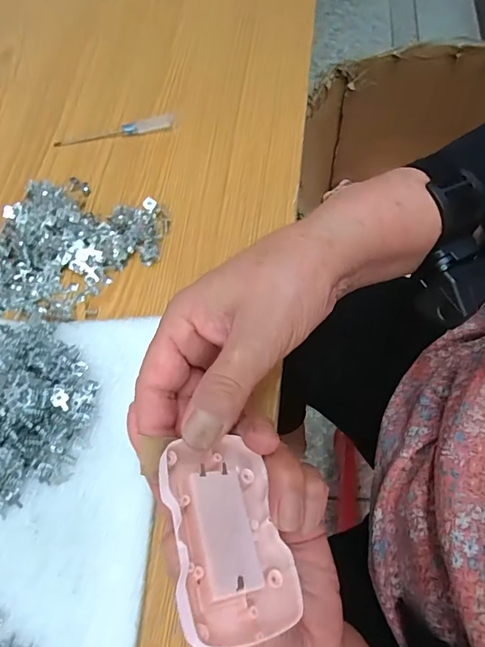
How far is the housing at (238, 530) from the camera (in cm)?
20.2
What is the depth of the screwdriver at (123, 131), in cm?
41.9
